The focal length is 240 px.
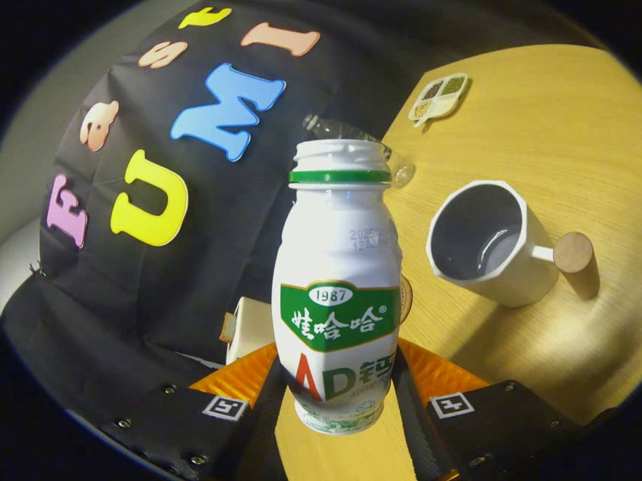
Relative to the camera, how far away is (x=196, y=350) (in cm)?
76.3

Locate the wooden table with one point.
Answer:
(567, 140)

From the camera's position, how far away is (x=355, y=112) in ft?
2.20

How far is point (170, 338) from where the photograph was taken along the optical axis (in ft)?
2.38

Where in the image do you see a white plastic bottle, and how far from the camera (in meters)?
(337, 281), 0.078 meters

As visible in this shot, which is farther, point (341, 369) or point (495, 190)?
point (495, 190)

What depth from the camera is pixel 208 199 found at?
660 mm

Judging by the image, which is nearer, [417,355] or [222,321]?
[417,355]

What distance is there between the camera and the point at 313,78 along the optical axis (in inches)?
23.95

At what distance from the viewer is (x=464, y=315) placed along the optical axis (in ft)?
0.64

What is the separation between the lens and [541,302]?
125mm

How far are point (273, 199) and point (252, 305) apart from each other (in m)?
0.36

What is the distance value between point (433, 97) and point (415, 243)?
44.0cm

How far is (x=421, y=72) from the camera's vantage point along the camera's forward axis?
645 mm

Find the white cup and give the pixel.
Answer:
(490, 243)

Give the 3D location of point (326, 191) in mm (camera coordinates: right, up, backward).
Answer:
(2, 19, -80)

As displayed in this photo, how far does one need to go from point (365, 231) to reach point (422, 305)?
221mm

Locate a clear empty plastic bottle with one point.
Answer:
[354, 134]

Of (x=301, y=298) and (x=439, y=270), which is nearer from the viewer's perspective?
(x=301, y=298)

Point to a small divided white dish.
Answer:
[439,97]

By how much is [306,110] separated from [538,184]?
67.9cm

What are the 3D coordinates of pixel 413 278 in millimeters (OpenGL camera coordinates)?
(118, -57, -290)
